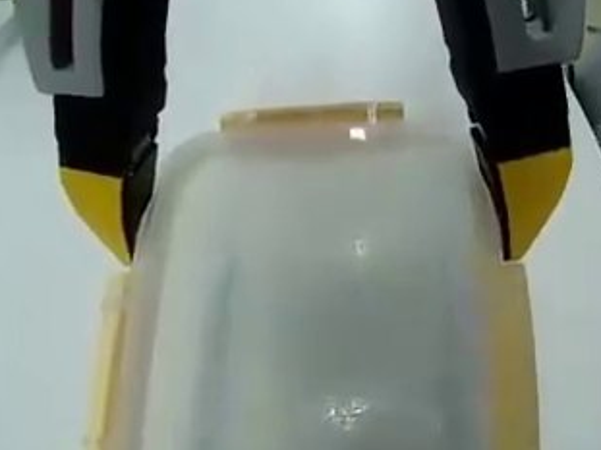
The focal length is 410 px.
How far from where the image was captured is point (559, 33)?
71mm

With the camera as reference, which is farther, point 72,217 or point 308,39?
point 308,39

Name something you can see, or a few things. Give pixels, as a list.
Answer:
- yellow latches (312, 116)
- clear plastic food container (315, 431)

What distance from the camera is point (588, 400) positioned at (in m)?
0.13

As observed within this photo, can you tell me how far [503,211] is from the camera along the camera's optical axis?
106 millimetres

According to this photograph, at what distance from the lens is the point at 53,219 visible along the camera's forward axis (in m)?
0.24

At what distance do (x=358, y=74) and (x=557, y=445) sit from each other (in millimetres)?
235

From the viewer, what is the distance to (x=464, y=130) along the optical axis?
0.22 metres

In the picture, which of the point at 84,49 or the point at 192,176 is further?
the point at 192,176

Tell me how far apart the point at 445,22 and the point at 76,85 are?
9.1 cm

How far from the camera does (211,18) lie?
13.02 inches

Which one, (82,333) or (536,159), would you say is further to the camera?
(82,333)

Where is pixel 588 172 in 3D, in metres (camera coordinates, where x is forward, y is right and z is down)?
(0.193, 0.162, -0.040)

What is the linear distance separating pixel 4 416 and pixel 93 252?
11.1 centimetres

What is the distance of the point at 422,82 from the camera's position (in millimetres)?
243

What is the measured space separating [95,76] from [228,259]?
104 millimetres

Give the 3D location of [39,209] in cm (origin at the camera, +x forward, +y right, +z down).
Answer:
(24.4, -18.0, -2.1)

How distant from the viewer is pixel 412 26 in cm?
28.1
